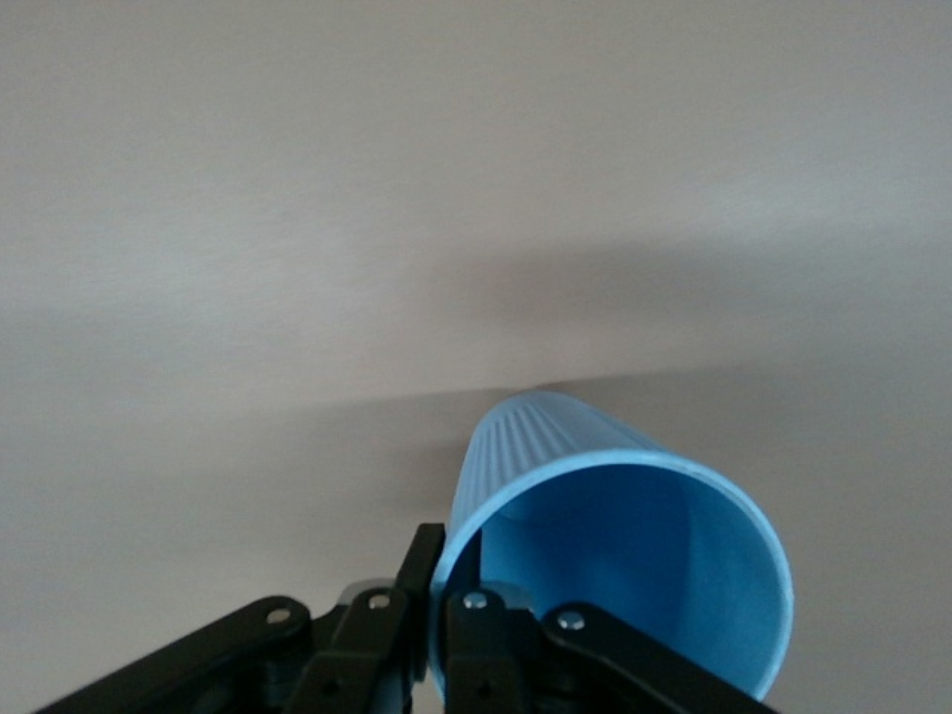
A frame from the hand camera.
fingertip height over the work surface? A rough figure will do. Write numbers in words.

Three inches.

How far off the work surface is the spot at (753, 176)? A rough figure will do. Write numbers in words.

Zero inches.

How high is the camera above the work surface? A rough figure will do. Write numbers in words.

Nine inches.

